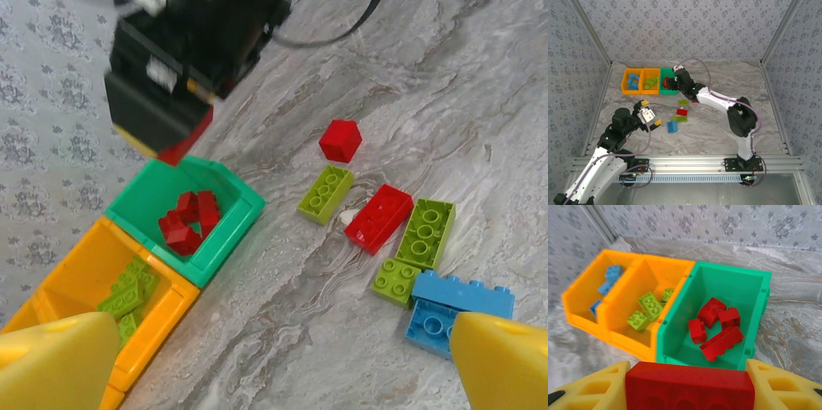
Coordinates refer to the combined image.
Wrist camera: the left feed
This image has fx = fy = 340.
### What's the sideways correction so the jaws line up with the lime brick located at column 325, row 195? Measure in millimeters.
Right: 46 mm.

### does the small lime square located at column 395, row 282 fall within 400 mm of gripper tips
Yes.

### Am I, at my fingertips, closer than 170 mm to the flat red brick located at column 378, row 217?
No.

### Straight-line distance, gripper fingertips to the red cube located at column 340, row 139? Measure in millimeters.
About 319 mm.

### What advance is still needed to bring the fingertips level with the lime brick located at column 325, row 195? Measure in millimeters.
About 261 mm.

